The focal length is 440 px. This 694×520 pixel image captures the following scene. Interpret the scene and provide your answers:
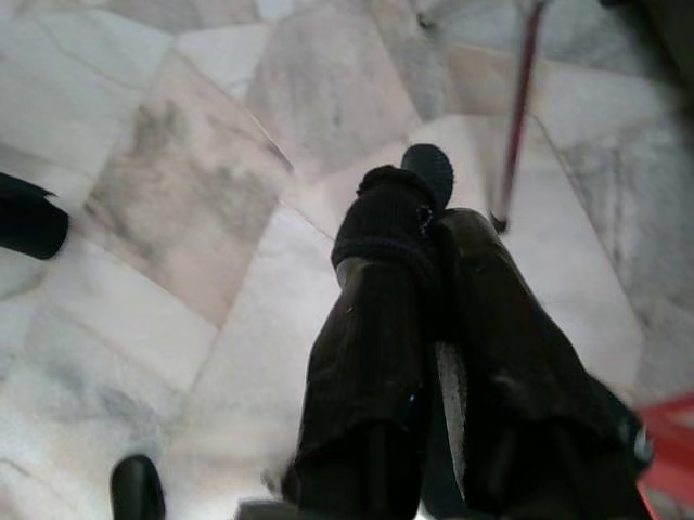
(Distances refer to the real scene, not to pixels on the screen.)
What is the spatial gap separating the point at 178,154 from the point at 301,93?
9.65 inches

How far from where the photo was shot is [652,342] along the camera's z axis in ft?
2.299

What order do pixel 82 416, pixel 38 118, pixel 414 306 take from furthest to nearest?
pixel 38 118 → pixel 82 416 → pixel 414 306

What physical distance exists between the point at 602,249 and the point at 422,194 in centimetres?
76.4

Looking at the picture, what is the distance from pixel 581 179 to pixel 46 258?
0.919 meters

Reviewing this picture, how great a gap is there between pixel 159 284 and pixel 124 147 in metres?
0.264

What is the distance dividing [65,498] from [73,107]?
0.664 meters

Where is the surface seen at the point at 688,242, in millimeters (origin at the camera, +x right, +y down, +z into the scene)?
(583, -21, 748)

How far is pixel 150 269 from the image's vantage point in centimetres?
72.3

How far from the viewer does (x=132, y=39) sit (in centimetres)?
83.7

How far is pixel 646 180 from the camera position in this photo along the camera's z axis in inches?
30.60

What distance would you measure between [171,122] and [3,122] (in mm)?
325

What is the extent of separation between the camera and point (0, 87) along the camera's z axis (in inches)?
32.74

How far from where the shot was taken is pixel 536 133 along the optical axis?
790 mm

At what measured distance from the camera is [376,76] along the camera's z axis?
31.59 inches

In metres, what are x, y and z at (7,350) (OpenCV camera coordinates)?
(-0.542, 0.153, 0.696)

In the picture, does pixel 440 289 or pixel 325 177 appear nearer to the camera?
pixel 440 289

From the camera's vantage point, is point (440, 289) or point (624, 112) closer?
point (440, 289)

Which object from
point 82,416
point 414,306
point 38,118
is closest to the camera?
point 414,306

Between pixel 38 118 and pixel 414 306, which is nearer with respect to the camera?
pixel 414 306

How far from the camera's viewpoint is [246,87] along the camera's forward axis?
0.801m

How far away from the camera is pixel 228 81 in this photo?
80.4 cm

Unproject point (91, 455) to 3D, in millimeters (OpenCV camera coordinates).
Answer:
(-388, 305, 662)
